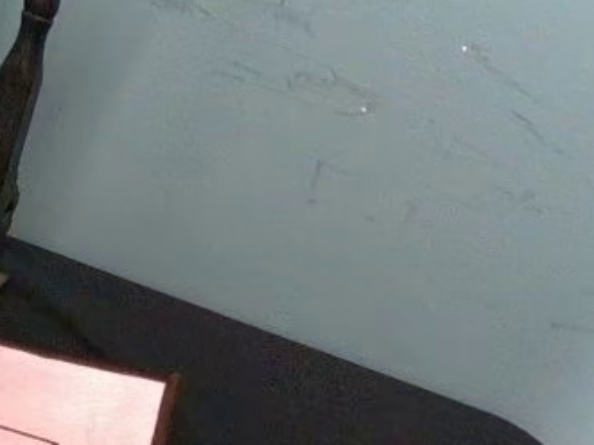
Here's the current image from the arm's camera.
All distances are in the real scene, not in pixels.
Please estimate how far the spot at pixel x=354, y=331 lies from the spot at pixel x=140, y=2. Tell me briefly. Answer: About 23.2 cm, straight-line.
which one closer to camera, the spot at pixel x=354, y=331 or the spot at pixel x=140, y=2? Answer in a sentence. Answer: It looks like the spot at pixel x=140, y=2 is nearer.
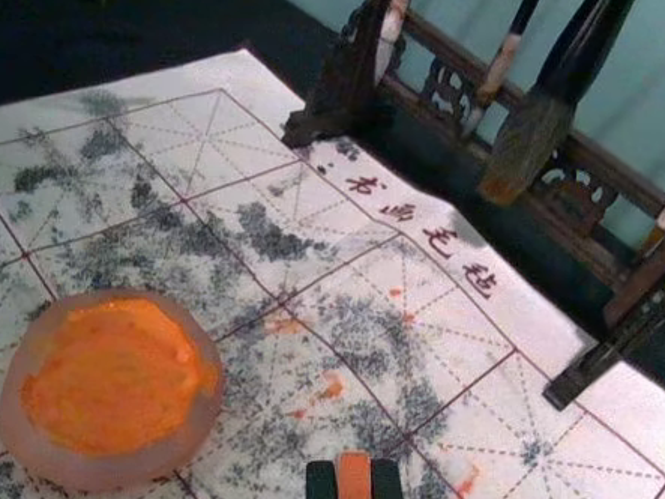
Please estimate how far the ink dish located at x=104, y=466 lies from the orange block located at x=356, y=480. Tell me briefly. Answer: About 12.6 cm, straight-line.
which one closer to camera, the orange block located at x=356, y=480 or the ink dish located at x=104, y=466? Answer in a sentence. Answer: It looks like the orange block is nearer.
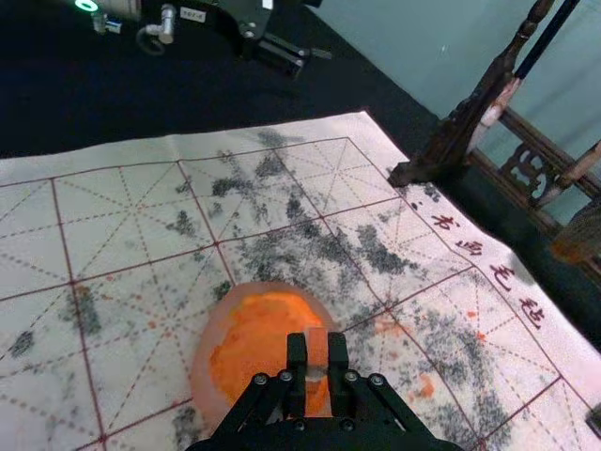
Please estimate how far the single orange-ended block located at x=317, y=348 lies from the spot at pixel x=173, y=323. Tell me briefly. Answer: About 11.9 cm, straight-line.
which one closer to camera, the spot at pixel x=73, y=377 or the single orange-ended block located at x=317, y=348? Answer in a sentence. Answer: It looks like the single orange-ended block located at x=317, y=348 is nearer.
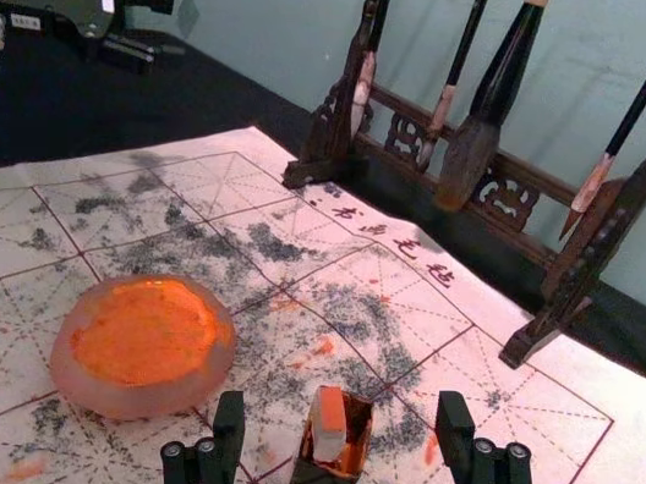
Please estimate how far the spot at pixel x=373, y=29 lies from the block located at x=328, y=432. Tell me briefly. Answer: About 32.6 cm, straight-line.
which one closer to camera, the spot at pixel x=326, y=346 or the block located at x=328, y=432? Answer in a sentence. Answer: It looks like the block located at x=328, y=432 is nearer.
